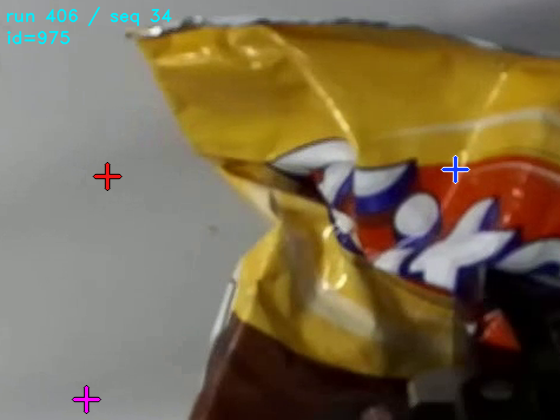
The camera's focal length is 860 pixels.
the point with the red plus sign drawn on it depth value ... 0.26 meters
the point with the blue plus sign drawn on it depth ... 0.14 meters
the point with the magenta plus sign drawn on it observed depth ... 0.29 meters
